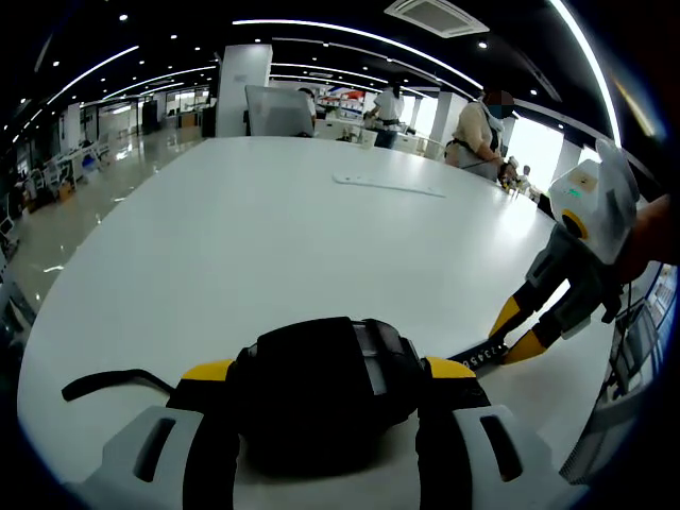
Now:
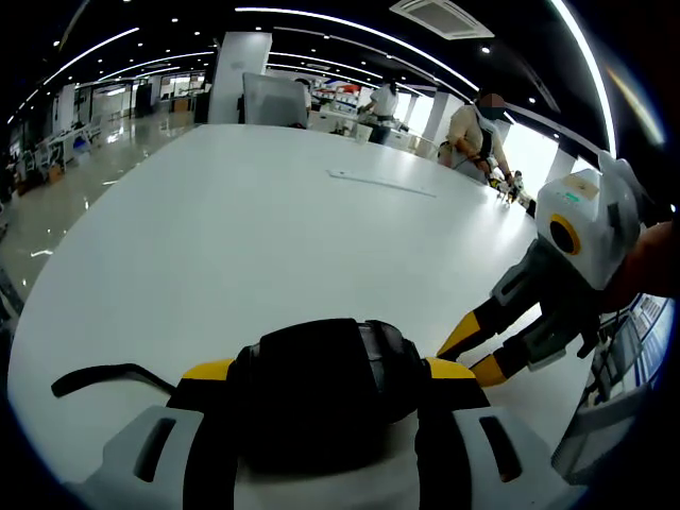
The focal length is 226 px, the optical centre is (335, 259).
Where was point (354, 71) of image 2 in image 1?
[357, 77]
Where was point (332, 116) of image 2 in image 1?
[338, 123]
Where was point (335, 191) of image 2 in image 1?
[342, 197]
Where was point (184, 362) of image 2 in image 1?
[192, 367]
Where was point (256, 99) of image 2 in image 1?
[261, 111]
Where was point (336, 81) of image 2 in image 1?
[340, 88]
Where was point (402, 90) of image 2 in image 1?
[405, 93]
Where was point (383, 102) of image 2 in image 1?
[386, 106]
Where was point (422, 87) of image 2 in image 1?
[425, 88]
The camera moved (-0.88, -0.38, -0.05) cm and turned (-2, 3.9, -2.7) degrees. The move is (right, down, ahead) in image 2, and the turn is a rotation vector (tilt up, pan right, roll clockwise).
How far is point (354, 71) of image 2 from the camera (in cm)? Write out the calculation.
In image 1: (357, 77)
Lens distortion: too large to triangulate
Depth by eye ≈ 434.6 cm
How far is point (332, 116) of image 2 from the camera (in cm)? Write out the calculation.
In image 1: (338, 123)
Lens distortion: too large to triangulate
Depth by eye ≈ 251.0 cm
